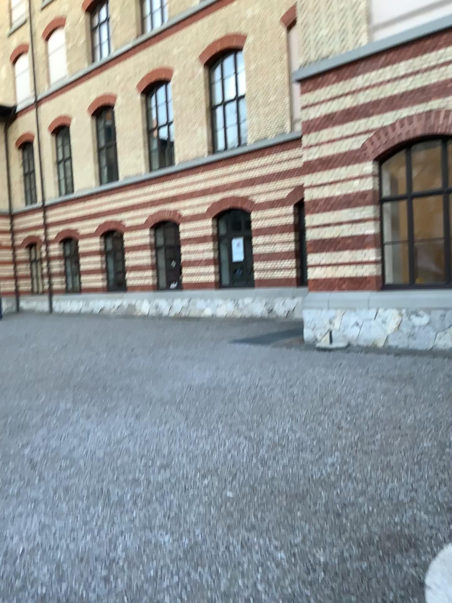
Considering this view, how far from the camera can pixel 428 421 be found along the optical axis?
14.8 ft

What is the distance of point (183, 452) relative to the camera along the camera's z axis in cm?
426

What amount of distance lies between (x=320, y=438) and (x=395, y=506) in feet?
4.18

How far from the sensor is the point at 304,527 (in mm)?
2955

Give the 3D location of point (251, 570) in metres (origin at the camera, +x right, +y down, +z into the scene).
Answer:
(0.14, 1.42, 2.58)

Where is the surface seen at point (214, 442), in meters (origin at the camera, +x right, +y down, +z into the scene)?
(-0.10, 1.31, 4.44)

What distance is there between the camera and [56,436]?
15.8 feet

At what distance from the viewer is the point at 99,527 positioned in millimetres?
3090

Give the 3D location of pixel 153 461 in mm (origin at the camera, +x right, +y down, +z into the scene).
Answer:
(-588, 1361, 4086)

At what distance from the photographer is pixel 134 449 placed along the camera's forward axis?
4.37 metres

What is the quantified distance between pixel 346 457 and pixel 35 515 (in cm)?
230

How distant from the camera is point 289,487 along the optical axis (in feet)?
11.5

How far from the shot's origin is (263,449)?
422 centimetres

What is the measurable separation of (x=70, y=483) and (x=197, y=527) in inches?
48.8

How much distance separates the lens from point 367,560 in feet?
8.49
